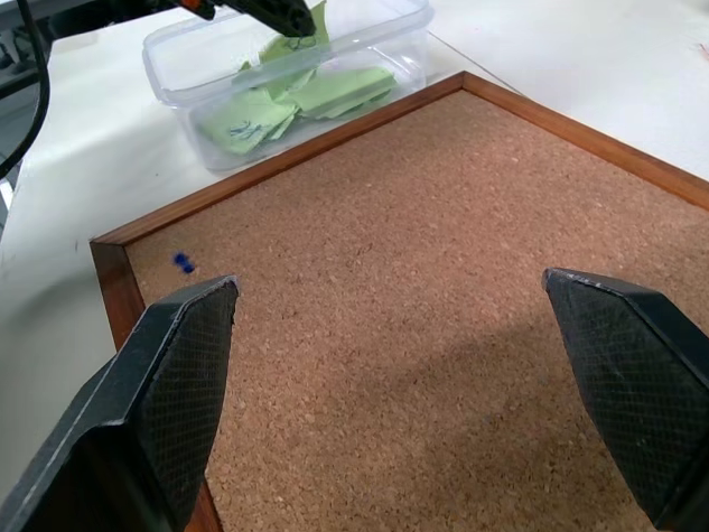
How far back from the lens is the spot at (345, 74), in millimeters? 345 mm
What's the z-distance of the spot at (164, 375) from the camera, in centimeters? 6.3 cm
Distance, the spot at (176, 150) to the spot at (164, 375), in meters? 0.334 m
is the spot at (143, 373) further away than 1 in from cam yep
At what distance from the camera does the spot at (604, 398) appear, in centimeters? 7.9 cm
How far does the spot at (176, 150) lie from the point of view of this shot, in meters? 0.356 m
